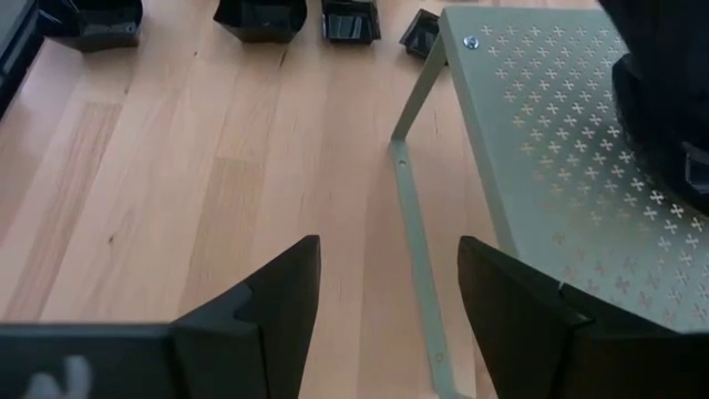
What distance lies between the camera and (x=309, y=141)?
34.0cm

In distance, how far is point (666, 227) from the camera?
6.90 inches

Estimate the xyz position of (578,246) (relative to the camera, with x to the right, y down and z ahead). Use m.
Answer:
(0.104, 0.023, 0.165)

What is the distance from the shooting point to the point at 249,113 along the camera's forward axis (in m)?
0.34

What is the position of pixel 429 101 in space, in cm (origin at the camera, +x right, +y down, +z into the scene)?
(7.9, -10.1, 37.7)

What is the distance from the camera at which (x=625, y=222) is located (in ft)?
0.57

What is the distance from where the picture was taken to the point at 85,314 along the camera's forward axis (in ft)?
0.86

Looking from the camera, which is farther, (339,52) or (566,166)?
(339,52)

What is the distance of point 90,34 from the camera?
32.8 cm

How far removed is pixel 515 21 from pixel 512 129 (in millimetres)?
81

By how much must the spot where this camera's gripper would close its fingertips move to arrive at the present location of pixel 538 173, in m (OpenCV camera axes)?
(0.082, -0.030, 0.069)

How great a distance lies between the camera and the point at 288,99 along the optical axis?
1.166 feet

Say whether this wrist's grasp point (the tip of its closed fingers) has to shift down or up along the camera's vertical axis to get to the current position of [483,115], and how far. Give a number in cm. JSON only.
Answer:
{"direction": "up", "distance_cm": 6.1}

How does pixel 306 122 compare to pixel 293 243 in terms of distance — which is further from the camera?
pixel 306 122

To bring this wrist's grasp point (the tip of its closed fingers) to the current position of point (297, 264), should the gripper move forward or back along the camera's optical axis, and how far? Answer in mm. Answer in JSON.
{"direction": "back", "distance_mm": 27}

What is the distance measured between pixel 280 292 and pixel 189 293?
0.795 feet

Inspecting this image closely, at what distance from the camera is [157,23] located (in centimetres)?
37.1

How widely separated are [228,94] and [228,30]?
0.07m

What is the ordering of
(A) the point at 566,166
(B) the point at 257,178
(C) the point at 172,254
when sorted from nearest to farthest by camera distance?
1. (A) the point at 566,166
2. (C) the point at 172,254
3. (B) the point at 257,178

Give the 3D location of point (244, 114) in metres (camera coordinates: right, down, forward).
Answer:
(-0.105, -0.079, 0.342)

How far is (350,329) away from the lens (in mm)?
281

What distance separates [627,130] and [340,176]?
0.705ft

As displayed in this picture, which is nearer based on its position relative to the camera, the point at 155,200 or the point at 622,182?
the point at 622,182

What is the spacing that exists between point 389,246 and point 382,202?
41 millimetres

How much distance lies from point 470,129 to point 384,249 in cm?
14.8

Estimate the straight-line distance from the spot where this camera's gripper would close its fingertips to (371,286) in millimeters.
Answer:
195

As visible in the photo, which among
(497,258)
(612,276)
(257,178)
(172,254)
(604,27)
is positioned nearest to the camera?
(497,258)
